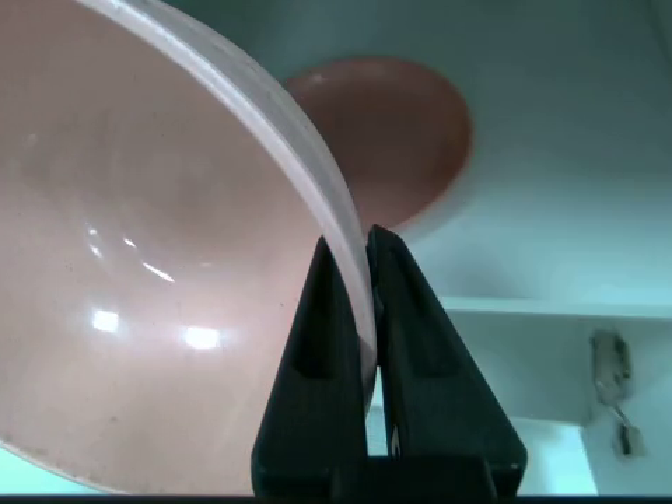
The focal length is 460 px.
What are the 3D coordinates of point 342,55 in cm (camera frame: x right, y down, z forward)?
(0.4, -15.3, 35.1)

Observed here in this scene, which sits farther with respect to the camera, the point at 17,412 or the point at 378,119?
the point at 378,119

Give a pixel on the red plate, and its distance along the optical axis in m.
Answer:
[395,126], 0.309 m

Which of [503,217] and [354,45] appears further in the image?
[354,45]

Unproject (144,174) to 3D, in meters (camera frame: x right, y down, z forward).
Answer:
(-0.063, -0.025, 0.147)

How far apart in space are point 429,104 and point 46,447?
278mm

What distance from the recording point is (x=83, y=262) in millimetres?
161

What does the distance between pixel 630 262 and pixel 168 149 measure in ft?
0.726

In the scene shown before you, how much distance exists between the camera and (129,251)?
0.161 m

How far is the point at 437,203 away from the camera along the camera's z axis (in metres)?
0.266

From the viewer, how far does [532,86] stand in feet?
0.949

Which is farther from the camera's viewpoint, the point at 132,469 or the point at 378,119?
the point at 378,119

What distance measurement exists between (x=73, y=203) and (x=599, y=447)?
1.489 feet

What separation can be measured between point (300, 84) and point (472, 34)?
13.0cm

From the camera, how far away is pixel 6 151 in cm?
13.9

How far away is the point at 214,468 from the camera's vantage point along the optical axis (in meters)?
0.146

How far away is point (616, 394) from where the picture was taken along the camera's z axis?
358 mm

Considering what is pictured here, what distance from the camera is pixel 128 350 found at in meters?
0.165
